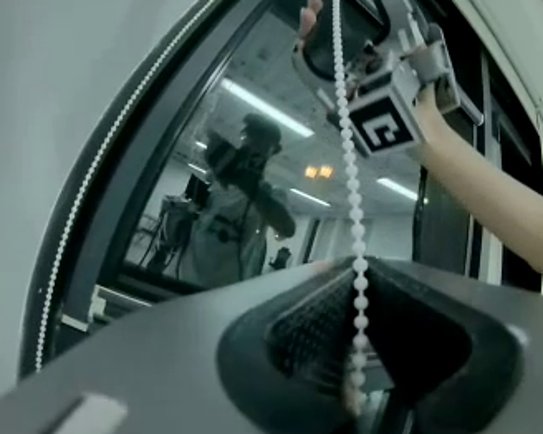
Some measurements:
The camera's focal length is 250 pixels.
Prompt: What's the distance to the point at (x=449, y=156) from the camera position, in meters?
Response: 0.195 meters.

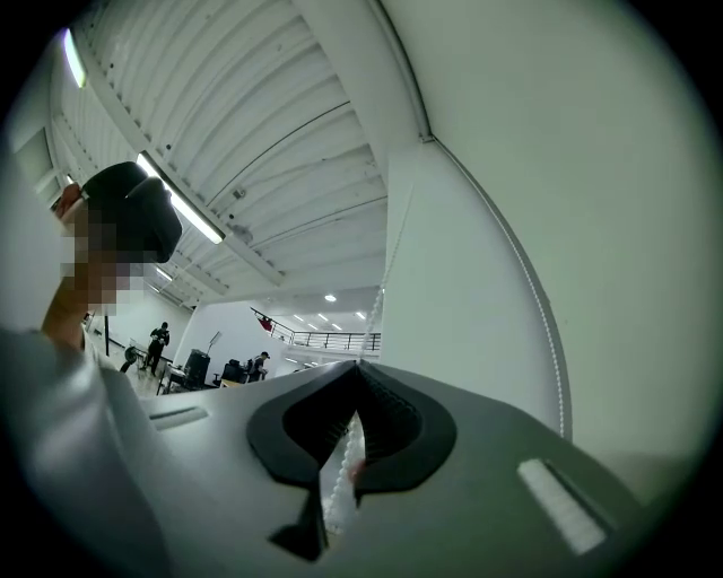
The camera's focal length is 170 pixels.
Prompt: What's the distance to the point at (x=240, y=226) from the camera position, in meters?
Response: 1.159 meters.

